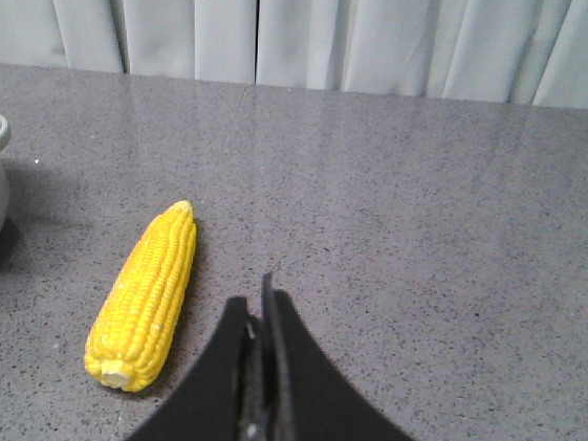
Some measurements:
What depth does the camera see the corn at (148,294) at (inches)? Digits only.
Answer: 13.5
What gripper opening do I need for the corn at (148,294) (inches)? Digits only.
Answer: 1.9
